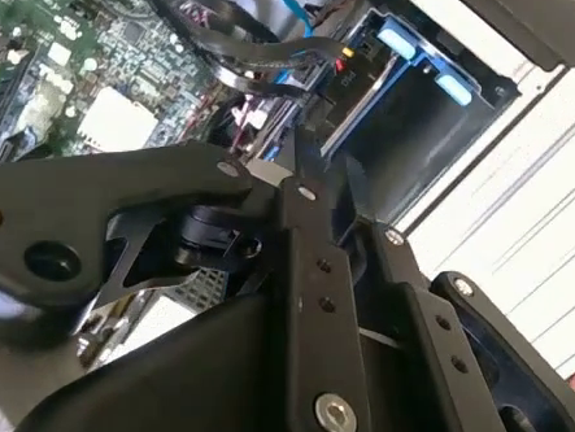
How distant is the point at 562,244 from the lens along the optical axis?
40.1 centimetres

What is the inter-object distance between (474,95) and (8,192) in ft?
0.61

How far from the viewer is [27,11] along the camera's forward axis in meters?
0.35

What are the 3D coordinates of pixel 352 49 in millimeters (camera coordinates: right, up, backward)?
(27, 69, -209)

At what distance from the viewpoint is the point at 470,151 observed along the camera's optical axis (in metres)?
0.21

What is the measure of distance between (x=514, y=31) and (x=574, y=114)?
0.678ft

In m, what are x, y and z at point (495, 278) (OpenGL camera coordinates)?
(0.172, -0.051, -0.423)

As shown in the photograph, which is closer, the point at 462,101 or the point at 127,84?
the point at 462,101

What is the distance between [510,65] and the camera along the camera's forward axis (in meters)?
0.19

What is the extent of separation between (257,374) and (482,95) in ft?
0.58

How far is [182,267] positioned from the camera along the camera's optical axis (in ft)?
0.35

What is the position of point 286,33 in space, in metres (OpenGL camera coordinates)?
(-0.001, 0.125, -0.344)

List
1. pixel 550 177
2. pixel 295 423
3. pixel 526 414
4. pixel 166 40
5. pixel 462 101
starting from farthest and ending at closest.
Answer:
1. pixel 550 177
2. pixel 166 40
3. pixel 462 101
4. pixel 526 414
5. pixel 295 423

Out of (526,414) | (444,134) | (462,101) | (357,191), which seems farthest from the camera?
(444,134)

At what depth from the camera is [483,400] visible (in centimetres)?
8.0

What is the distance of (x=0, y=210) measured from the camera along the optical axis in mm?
74

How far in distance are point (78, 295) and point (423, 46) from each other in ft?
0.60

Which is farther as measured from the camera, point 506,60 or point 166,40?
point 166,40

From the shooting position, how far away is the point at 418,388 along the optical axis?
0.272ft

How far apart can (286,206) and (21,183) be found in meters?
0.05

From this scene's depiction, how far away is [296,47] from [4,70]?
0.25 m

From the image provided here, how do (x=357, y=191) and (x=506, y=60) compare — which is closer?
(x=357, y=191)

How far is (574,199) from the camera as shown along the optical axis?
0.38 metres
